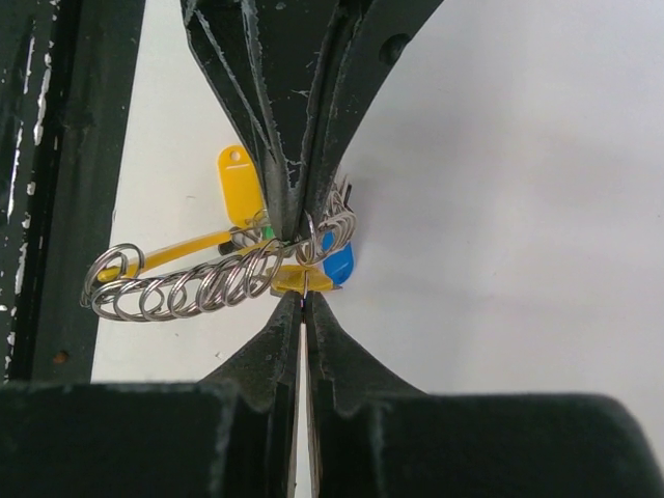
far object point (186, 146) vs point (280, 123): point (186, 146)
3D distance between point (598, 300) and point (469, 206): 5.6 inches
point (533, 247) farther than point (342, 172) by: 2.4 inches
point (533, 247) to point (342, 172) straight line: 6.4 inches
